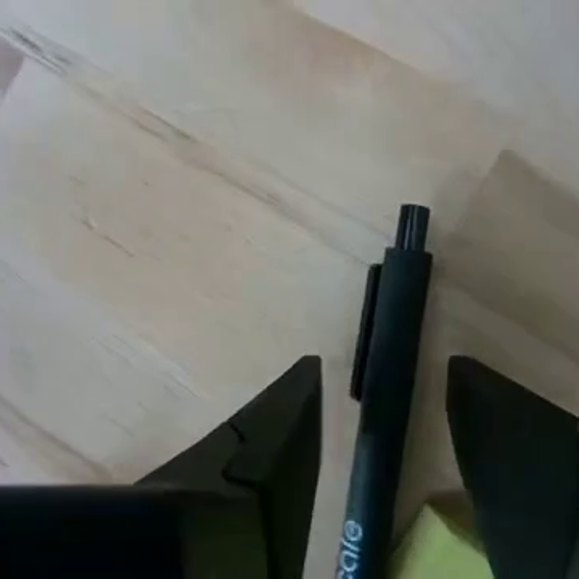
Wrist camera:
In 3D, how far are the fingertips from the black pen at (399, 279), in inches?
About 0.9 in
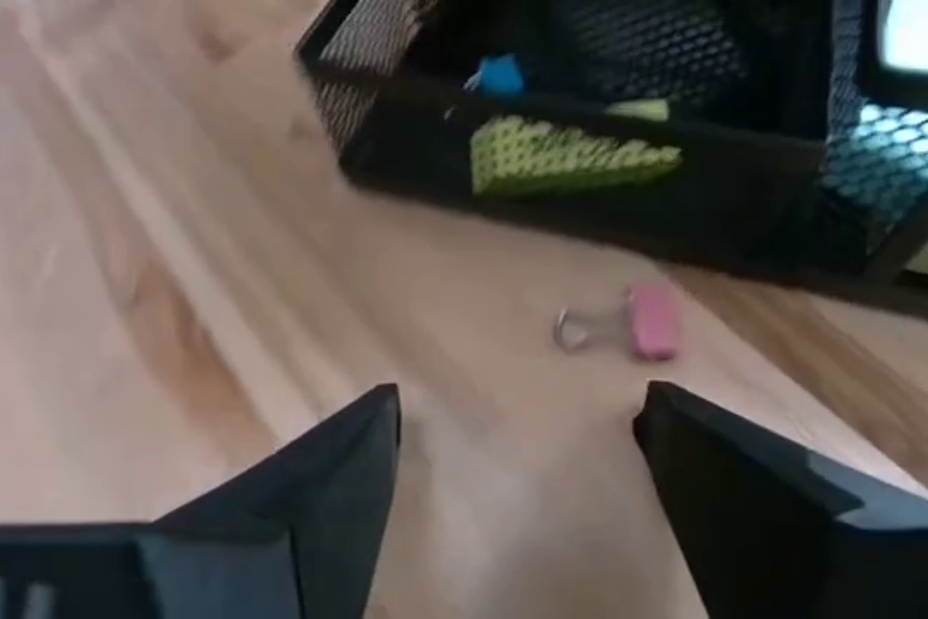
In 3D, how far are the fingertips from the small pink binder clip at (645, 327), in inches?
About 1.3 in
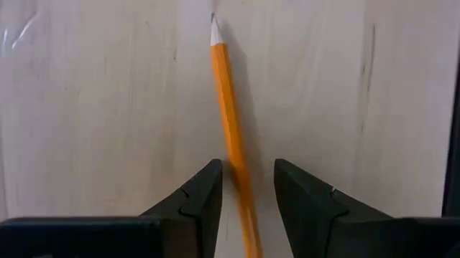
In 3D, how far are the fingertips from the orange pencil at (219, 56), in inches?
About 2.2 in
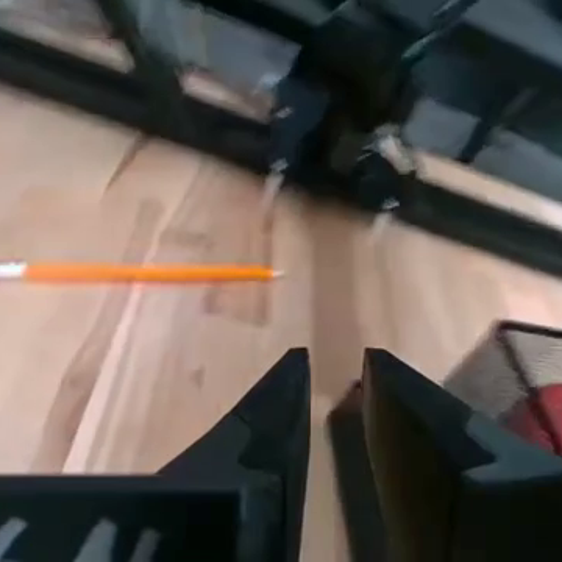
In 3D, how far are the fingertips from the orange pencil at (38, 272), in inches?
About 9.4 in
